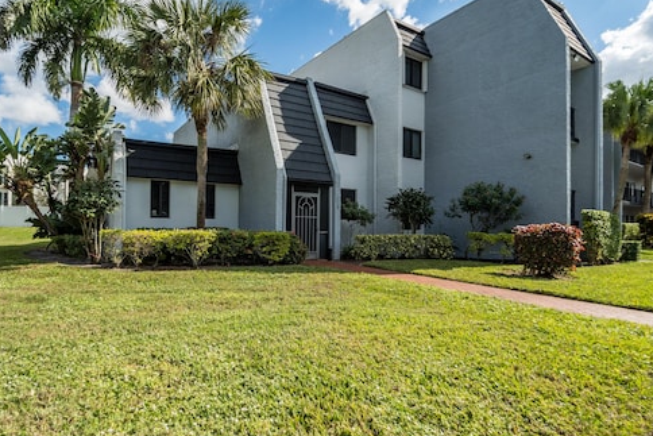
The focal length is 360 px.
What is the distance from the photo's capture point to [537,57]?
14.1 meters

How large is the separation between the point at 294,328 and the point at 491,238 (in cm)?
1095

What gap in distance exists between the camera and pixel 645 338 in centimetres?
537

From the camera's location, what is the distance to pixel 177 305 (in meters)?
6.20

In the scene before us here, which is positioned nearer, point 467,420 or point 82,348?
point 467,420

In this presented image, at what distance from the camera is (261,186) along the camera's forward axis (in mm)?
13406

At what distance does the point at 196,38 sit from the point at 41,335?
393 inches

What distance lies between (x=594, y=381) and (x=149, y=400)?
4.38m

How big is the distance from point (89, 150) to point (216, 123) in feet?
14.4

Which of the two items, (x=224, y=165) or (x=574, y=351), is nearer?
(x=574, y=351)

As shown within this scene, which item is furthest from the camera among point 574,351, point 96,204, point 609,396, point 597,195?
point 597,195

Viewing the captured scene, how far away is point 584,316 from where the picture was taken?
643 centimetres

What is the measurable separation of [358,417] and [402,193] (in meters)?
12.5

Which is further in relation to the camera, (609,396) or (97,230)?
(97,230)

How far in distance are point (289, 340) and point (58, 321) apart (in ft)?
11.6

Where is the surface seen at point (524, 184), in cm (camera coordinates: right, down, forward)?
(732, -126, 1435)

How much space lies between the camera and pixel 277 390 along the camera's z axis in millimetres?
3377

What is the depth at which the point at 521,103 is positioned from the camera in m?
14.5

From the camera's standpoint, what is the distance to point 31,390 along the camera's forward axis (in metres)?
3.07

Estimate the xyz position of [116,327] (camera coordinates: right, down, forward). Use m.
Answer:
(-3.02, 1.57, 4.92)

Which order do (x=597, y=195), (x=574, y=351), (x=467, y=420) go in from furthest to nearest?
1. (x=597, y=195)
2. (x=574, y=351)
3. (x=467, y=420)

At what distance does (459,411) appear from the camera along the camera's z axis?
10.7 feet

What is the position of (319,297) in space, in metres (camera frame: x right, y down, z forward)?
(-0.19, 1.56, 7.09)
